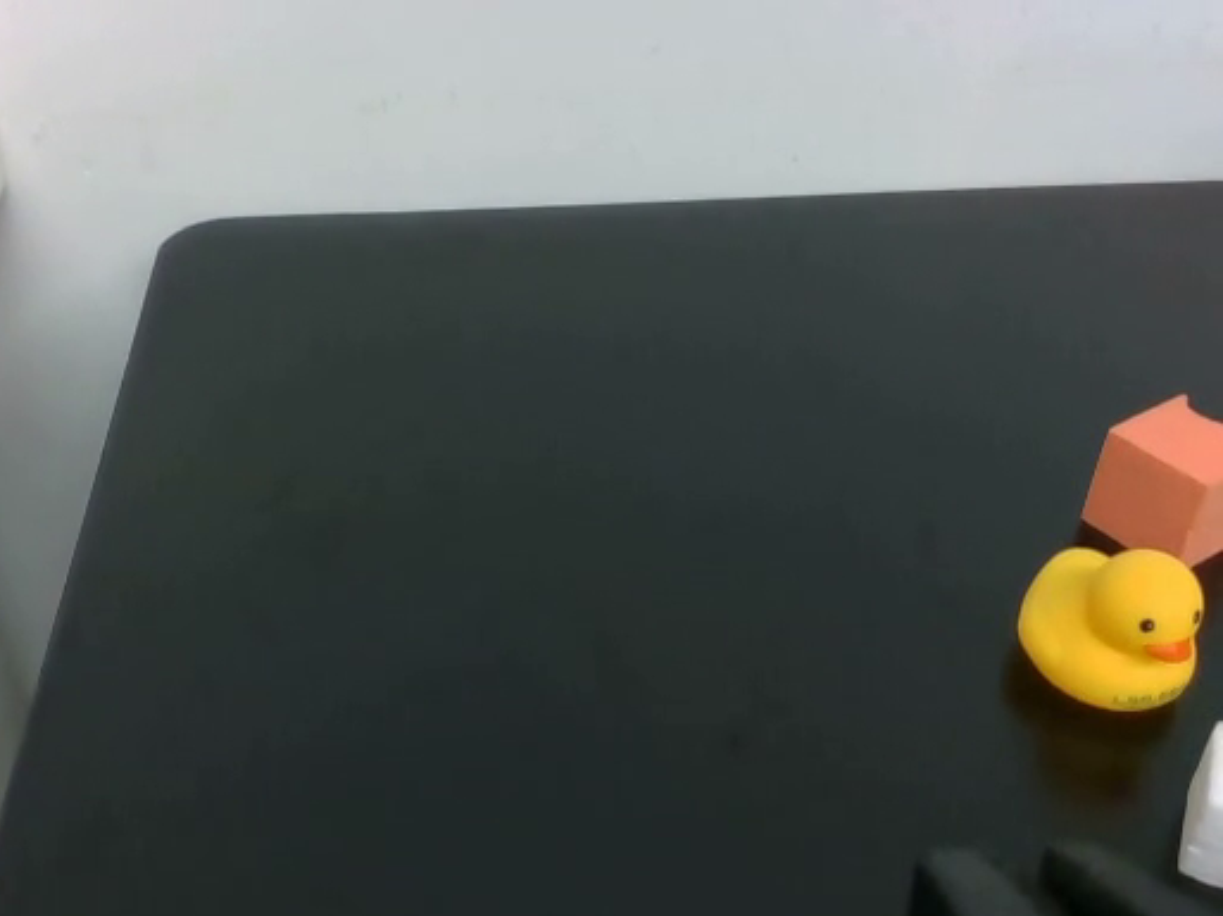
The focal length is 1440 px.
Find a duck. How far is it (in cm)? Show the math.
Pixel: (1114, 626)
Opposite edges: (1108, 707), (1112, 557)
Apparent size = √((1112 - 1108)² + (707 - 557)²) = 150 px
Real size ≈ 4.3 cm
Distance from the camera = focal length · real size / apparent size = 1440 · 4.3 / 150 = 41.3 cm
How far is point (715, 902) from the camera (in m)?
0.372
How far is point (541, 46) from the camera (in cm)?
62.9
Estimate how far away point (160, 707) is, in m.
0.425
